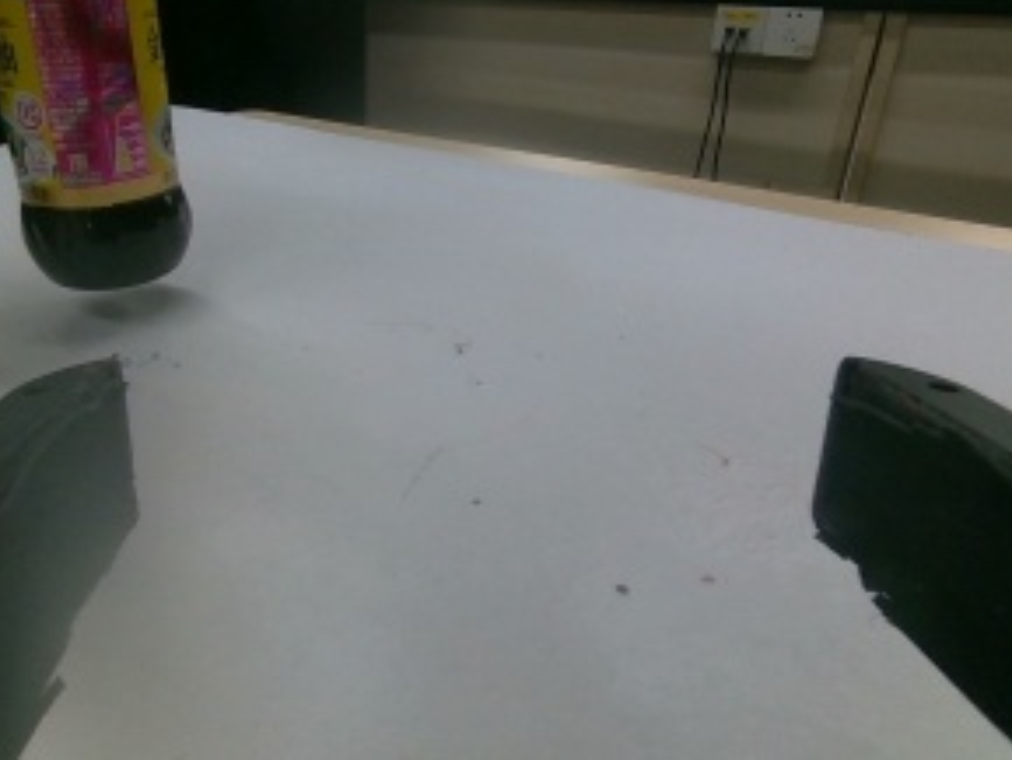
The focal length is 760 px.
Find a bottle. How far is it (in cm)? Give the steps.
Position in the image: (92, 92)
Edge pixels: (0, 111), (166, 84)
Span in the image = √((166 - 0)² + (111 - 84)²) = 168 px
Physical span ≈ 5.9 cm
Distance from the camera = focal length × physical span / span in the image = 760 × 5.9 / 168 = 26.7 cm
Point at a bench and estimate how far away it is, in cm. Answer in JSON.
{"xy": [506, 355], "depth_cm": 28.7}
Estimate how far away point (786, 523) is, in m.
0.205
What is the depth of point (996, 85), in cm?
118.9
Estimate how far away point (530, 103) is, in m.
1.593
